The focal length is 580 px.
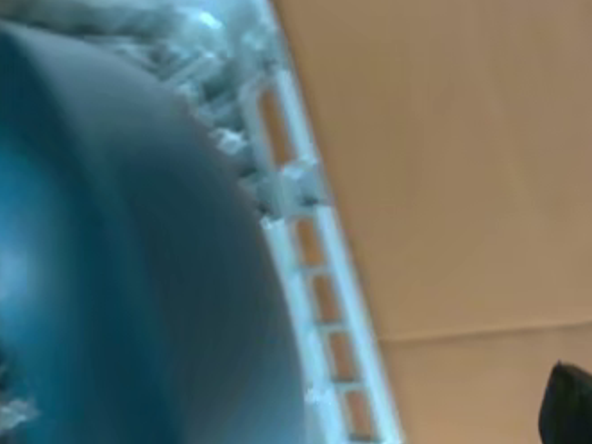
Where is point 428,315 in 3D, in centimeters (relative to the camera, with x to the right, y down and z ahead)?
(10.9, 7.8, 49.7)

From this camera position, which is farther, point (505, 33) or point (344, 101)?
point (344, 101)

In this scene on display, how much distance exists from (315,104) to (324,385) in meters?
0.260

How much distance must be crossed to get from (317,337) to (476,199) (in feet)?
0.539

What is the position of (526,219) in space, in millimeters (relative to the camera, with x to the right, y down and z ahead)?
(166, -2, 434)

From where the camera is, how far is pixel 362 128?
510 mm

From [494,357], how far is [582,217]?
0.129 meters

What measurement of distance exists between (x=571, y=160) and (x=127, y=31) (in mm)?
308

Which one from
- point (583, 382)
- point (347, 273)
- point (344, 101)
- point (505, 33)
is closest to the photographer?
point (583, 382)

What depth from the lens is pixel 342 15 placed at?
20.11 inches

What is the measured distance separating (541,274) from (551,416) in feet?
1.219

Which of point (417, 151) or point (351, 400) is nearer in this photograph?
point (351, 400)

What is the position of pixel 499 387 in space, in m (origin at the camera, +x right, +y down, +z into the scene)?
(0.158, 0.129, 0.469)

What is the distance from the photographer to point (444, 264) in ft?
1.579

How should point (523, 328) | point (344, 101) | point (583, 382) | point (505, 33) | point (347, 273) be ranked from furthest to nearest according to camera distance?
1. point (344, 101)
2. point (523, 328)
3. point (505, 33)
4. point (347, 273)
5. point (583, 382)

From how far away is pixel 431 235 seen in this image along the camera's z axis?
0.484 meters

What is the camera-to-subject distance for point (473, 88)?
44.3 cm

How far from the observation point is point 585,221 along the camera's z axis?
409 millimetres

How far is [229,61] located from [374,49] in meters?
0.146

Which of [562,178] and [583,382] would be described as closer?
[583,382]

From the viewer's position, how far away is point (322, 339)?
40.2 cm

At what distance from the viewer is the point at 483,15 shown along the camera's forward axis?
1.409 feet

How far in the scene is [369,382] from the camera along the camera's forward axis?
0.387m
